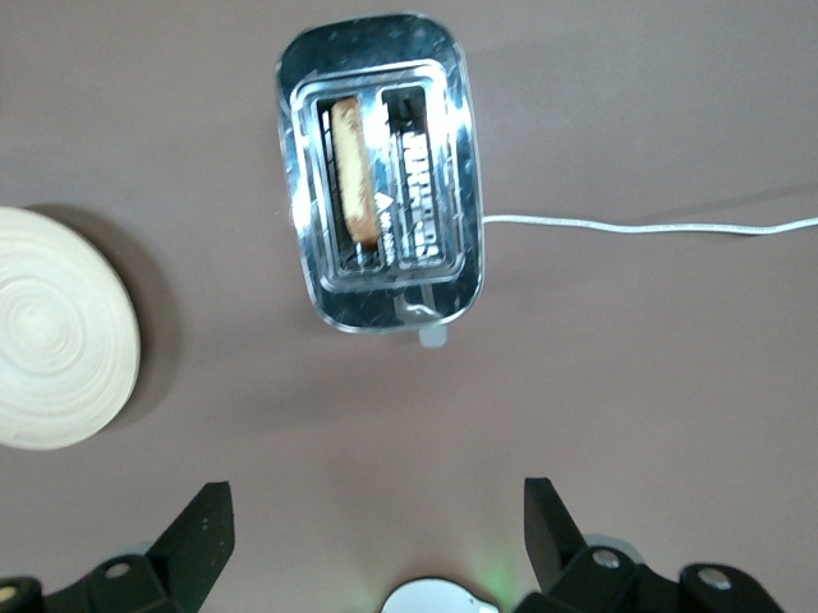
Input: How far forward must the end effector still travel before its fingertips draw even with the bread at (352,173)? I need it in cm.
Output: 25.3 centimetres
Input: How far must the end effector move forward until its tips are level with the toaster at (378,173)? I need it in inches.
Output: 10.0 inches
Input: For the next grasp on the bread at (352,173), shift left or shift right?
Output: Left
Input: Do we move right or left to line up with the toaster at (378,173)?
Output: Left
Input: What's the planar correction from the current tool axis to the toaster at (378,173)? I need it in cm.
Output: 1.3 centimetres left, 14.1 centimetres up
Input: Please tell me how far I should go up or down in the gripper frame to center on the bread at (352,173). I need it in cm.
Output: 14.1 centimetres up
